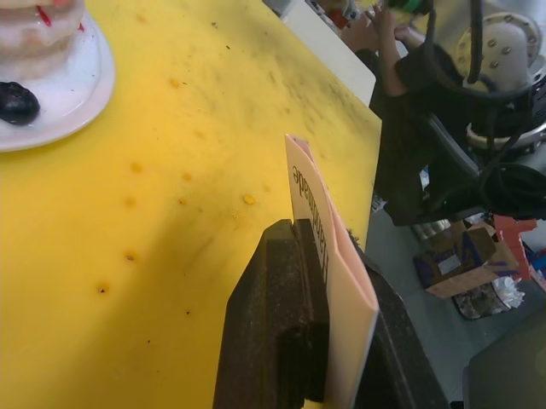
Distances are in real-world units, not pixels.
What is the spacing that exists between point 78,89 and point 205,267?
82mm

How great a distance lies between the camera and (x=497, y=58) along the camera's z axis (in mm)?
248

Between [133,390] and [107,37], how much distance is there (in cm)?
15.7

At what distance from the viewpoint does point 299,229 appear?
8.1 centimetres

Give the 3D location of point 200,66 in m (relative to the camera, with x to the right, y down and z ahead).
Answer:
(-0.044, -0.085, 0.204)

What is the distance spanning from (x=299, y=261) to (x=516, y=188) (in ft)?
1.115

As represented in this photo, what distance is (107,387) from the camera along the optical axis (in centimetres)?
9.0

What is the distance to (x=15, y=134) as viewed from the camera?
3.98 inches

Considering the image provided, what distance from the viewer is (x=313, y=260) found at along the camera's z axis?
70 millimetres

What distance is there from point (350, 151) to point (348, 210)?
0.072 m

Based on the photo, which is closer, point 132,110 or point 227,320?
point 227,320

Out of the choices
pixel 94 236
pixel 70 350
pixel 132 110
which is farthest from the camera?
pixel 132 110

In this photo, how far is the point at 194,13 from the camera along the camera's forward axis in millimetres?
231

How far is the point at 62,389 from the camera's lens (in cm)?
8.4

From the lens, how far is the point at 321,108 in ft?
0.941

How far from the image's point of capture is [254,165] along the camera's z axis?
0.610ft

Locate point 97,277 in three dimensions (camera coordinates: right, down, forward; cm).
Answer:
(-5.5, 2.2, 10.4)

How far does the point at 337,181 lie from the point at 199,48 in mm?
127

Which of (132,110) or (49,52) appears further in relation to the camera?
(132,110)

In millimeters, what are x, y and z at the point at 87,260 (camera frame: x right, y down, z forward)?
(-58, 17, 104)

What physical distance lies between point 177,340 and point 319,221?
6.7 cm

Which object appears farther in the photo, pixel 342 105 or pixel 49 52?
pixel 342 105

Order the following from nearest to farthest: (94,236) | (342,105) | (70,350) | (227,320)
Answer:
(227,320), (70,350), (94,236), (342,105)
